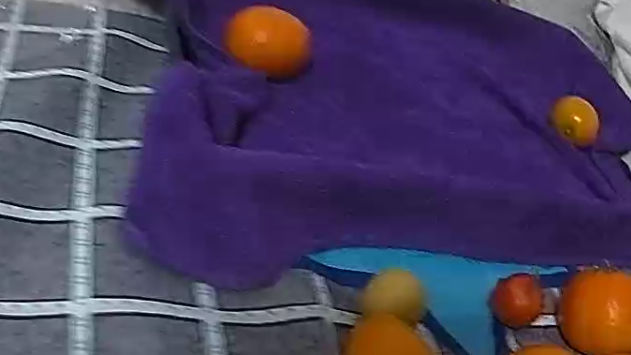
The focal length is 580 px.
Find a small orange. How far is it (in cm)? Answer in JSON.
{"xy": [270, 40], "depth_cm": 25.7}
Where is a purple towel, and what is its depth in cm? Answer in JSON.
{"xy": [415, 133], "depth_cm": 27.9}
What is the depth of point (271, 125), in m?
0.253
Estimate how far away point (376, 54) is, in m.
0.320
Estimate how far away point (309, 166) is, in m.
0.192
